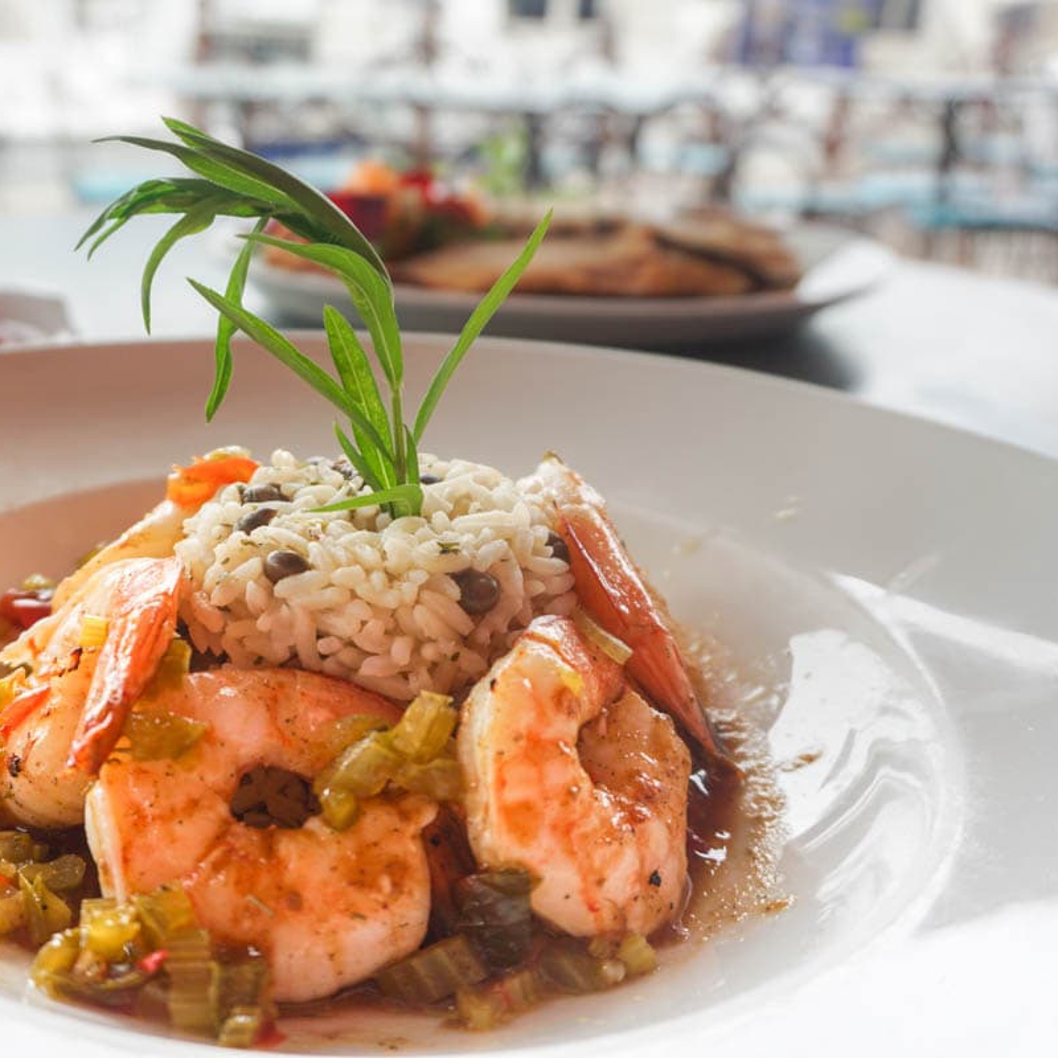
Input: When you look at this picture and think about how far things are from the camera, which would you say is nearer, the pink shrimp at (623, 599) or the seared shrimp at (269, 866)? Reply in plain English.
Output: The nearer to the camera, of the pink shrimp at (623, 599) and the seared shrimp at (269, 866), is the seared shrimp.
Input: Taking 200 millimeters as the threshold, is the green leafy garnish in background at (329, 251) beyond it from the camera? Reply YES or NO.
Output: YES
Input: Which has the larger distance to the camera, the chopped celery at (433, 972) or the surface at (730, 421)? Reply in plain English.
Output: Depth comparison of the chopped celery at (433, 972) and the surface at (730, 421): the farther is the surface at (730, 421).
Input: Please estimate how far the pink shrimp at (623, 599) lies from the green leafy garnish in background at (329, 251). Reply in plain English.
Output: The real-world distance between the pink shrimp at (623, 599) and the green leafy garnish in background at (329, 251) is approximately 93 millimeters.
Input: Of the two, the surface at (737, 587) and the surface at (213, 602), which is closest to the camera? Reply in plain English.
Output: Of the surface at (737, 587) and the surface at (213, 602), the lower depth value goes to the surface at (213, 602).
Input: The surface at (525, 581) is how far from the camera? Reply in plain English.
Output: The range from the camera to the surface at (525, 581) is 381 millimeters.
